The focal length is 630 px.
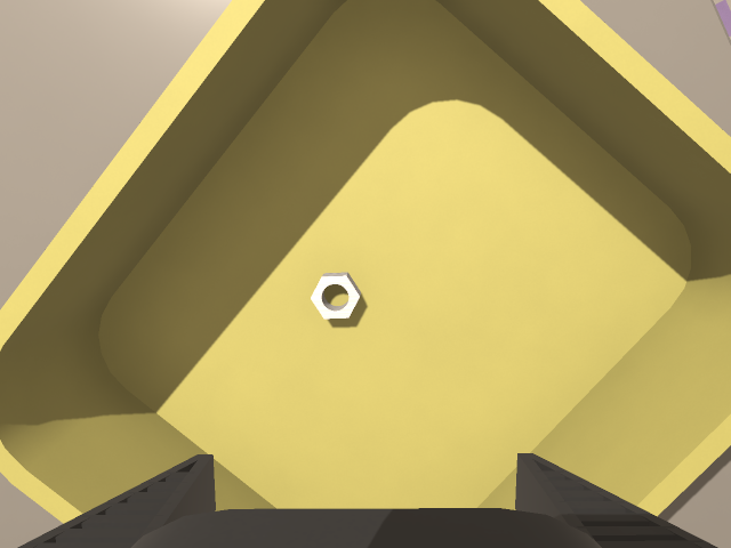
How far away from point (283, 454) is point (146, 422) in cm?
6.6

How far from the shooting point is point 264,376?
298mm

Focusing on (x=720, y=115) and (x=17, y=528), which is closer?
(x=720, y=115)

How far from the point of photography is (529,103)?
0.272m

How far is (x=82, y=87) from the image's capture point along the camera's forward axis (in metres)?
0.283

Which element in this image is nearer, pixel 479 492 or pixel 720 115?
pixel 720 115

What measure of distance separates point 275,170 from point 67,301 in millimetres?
102

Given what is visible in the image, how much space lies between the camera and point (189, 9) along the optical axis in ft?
0.903

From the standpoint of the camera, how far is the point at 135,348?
0.299 m

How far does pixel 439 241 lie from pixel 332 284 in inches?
2.07

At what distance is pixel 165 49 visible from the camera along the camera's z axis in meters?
0.278

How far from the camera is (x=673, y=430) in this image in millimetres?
224

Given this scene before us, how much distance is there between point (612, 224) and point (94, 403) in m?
0.242

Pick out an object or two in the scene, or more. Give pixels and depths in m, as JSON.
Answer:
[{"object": "nut", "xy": [330, 308], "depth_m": 0.283}, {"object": "bin", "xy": [458, 241], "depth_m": 0.283}]

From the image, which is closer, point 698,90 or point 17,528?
point 698,90

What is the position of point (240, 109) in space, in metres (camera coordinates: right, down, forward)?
(-0.051, -0.067, 0.253)

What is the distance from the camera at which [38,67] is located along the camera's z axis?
282 mm

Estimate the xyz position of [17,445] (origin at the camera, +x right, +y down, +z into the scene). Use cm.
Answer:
(-12.5, 6.2, 22.5)
